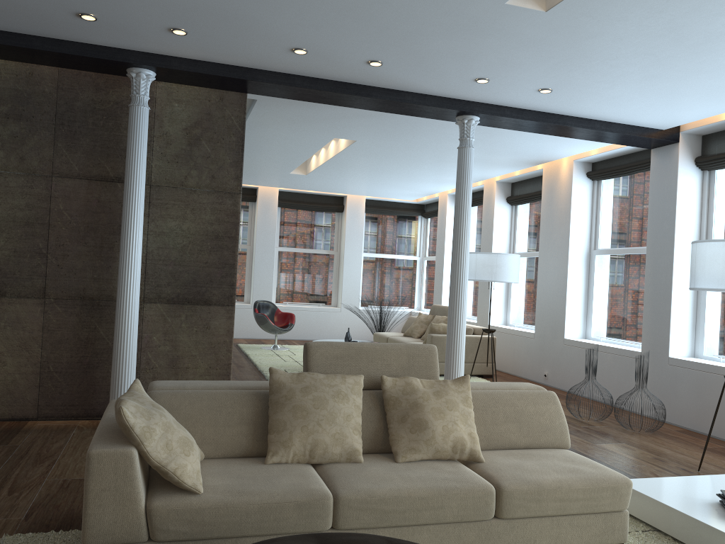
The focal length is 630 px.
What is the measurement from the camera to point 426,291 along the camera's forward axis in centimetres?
1348

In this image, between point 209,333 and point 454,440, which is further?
point 209,333

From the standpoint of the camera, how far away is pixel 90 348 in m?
5.25

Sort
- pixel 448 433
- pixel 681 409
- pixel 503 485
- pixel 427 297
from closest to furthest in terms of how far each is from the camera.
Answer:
1. pixel 503 485
2. pixel 448 433
3. pixel 681 409
4. pixel 427 297

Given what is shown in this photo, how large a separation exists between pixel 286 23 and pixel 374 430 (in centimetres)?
274

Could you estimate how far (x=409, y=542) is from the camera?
2.30 metres

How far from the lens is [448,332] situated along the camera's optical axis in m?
5.95

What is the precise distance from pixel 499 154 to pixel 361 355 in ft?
17.3

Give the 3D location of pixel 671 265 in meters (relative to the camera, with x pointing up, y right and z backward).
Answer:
(0.06, 3.20, -6.50)

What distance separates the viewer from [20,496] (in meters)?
3.47

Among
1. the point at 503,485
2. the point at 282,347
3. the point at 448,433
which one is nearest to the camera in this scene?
the point at 503,485

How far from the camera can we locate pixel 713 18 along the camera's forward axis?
12.5 feet

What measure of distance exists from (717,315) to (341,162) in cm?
528

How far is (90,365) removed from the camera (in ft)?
17.2

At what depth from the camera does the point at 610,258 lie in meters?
7.90

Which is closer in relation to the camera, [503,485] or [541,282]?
[503,485]

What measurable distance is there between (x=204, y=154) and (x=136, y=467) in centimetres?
356

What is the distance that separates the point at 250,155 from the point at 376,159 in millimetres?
1822

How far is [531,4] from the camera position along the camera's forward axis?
12.5 ft

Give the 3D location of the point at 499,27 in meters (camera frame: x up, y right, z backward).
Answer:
(1.60, 0.90, -4.11)

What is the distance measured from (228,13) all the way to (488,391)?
2.93 meters

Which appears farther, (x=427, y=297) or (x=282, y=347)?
(x=427, y=297)

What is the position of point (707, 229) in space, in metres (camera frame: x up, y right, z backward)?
(0.45, 3.59, -6.53)
